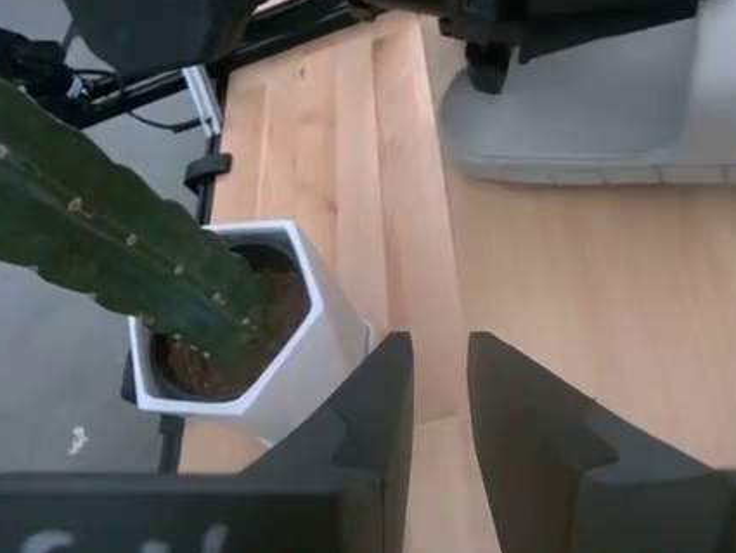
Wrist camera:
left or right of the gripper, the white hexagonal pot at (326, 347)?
Left.

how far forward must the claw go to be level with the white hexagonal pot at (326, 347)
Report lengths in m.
Around 0.203 meters.

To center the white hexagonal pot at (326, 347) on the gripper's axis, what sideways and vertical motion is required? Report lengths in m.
0.051 meters to the left / 0.117 meters down.

